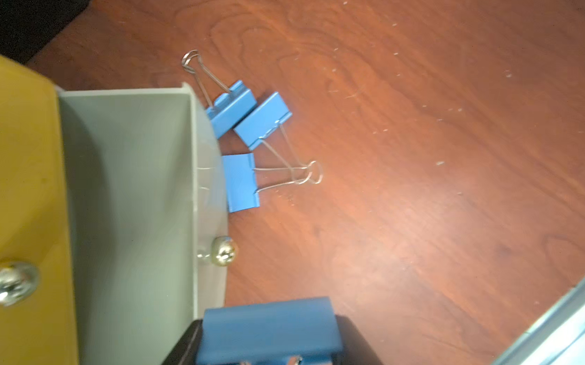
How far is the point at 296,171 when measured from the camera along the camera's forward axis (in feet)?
0.794

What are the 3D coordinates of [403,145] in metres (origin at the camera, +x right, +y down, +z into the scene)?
(0.105, -0.032, 0.237)

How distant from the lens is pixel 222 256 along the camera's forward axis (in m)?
0.179

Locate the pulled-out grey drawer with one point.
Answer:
[130, 194]

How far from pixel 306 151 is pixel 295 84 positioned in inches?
2.47

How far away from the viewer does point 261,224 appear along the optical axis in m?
0.247

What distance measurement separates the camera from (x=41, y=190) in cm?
12.9

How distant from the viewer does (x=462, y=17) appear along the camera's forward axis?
0.228 metres

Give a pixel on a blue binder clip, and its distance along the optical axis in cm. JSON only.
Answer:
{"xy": [268, 330], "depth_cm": 7.5}

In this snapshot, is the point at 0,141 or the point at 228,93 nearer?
the point at 0,141

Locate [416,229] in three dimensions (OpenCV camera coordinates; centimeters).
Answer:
(12.0, 4.4, 24.0)

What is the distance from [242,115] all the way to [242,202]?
0.080 metres

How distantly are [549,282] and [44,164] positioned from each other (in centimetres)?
41.7

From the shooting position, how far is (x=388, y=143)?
0.237 meters

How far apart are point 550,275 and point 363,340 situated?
0.269 meters

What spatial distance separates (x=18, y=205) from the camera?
117mm

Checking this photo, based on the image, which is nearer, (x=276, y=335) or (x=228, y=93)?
(x=276, y=335)

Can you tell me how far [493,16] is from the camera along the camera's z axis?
0.744 feet

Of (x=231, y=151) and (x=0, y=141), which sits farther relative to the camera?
(x=231, y=151)
